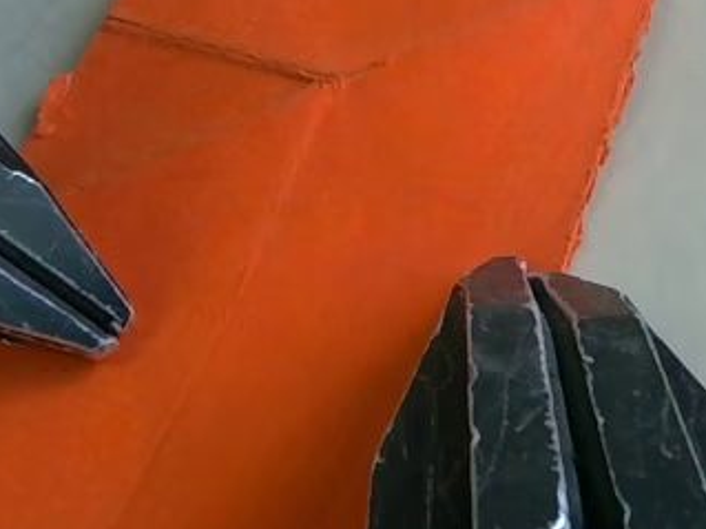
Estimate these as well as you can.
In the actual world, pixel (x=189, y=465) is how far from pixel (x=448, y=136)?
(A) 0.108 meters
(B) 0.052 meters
(B) 0.052 meters

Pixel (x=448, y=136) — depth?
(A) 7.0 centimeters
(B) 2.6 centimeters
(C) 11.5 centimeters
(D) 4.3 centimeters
(C) 11.5 centimeters

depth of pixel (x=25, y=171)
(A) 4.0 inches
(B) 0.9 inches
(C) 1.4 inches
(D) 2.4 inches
(A) 4.0 inches

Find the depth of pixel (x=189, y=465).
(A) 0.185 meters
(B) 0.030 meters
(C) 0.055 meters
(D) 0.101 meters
(D) 0.101 meters

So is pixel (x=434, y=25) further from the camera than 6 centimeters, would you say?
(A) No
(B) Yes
(B) Yes

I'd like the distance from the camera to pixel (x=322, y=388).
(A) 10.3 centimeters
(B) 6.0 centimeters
(A) 10.3 centimeters

